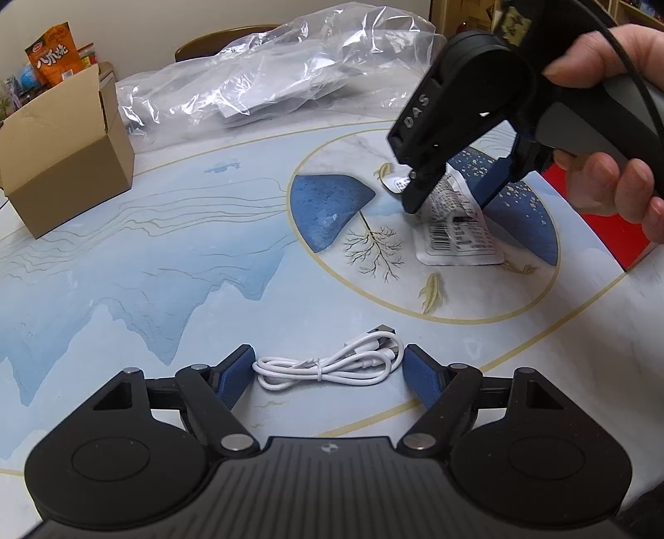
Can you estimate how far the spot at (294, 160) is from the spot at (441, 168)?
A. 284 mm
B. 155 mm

B

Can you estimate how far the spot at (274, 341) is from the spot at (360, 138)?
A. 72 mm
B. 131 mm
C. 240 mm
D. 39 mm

C

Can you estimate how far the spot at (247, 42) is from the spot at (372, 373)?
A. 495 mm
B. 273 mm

A

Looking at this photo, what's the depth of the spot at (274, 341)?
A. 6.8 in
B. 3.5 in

A

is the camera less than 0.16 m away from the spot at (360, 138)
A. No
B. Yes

A

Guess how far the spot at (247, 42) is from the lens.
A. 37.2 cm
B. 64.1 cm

A

